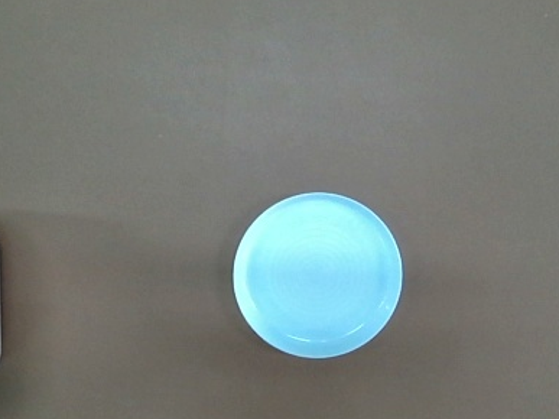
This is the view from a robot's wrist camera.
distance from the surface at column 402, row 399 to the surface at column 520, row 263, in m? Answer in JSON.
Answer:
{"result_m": 0.206}
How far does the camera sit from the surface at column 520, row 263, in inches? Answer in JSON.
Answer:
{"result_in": 24.2}
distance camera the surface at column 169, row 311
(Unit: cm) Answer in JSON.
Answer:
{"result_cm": 62.8}
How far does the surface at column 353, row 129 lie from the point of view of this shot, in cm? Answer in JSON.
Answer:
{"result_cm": 60.6}
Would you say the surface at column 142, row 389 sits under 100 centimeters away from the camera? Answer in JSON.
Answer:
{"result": true}
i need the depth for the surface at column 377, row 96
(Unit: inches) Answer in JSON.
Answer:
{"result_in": 23.7}
